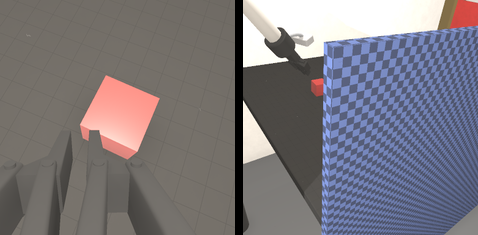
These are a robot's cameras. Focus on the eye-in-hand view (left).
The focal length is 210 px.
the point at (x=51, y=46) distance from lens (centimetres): 24
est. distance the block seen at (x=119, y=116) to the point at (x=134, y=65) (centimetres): 10
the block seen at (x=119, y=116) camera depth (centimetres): 17
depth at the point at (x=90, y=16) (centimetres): 26
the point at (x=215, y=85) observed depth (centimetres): 25
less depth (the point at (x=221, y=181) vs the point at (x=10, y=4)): point at (x=221, y=181)
